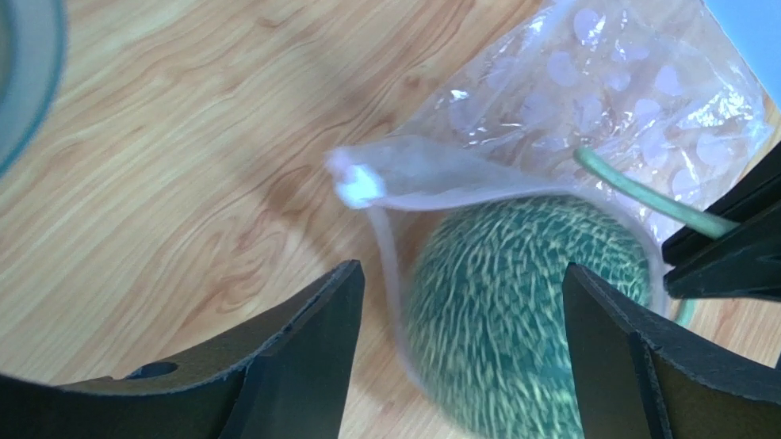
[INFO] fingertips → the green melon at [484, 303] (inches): 2.5
